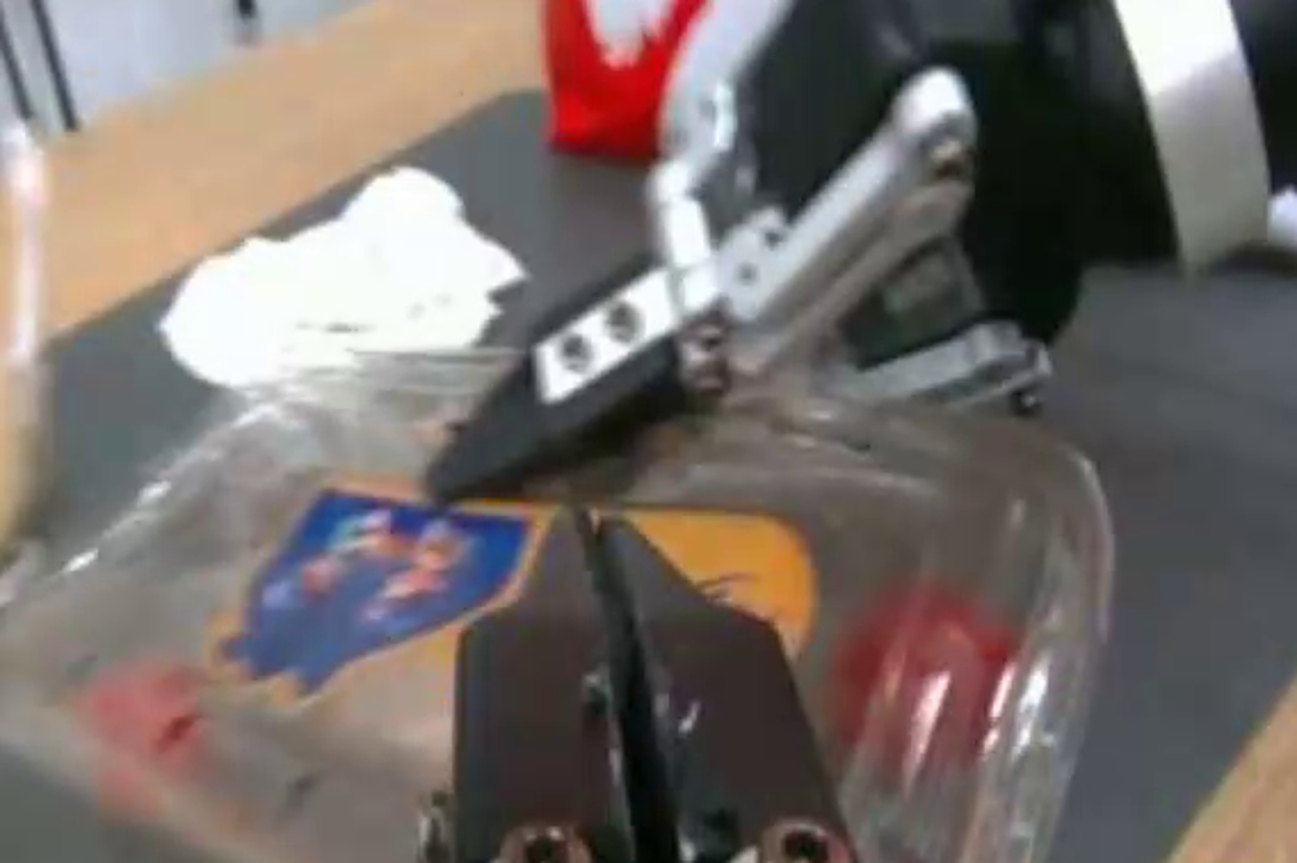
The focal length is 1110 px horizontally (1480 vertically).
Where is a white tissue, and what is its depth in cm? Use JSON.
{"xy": [398, 277], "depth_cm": 36.9}
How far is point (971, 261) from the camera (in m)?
0.194
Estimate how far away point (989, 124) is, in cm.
17.3
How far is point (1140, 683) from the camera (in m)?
0.219
